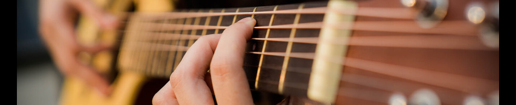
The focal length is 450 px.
[request] Estimate the real-world distance between the point at column 383, row 37 and the fret wire at pixel column 289, row 51.
[reply] ~52 millimeters
[request] Estimate the real-world distance between the point at column 301, row 74 and the point at column 312, row 87.
[reply] ~10 millimeters
[request] Give me the depth of the fret wire at pixel column 289, row 51.
[reply] ~219 millimeters
[request] Which one is closer up, the point at column 383, row 37 or the point at column 241, row 36?
[reply] the point at column 383, row 37
[request] How far into the scene is the point at column 301, row 74, counting from the camera?
[reply] ~211 millimeters
[request] How far away does the point at column 312, row 87 sit from the point where this was shot?
[reply] ~204 millimeters
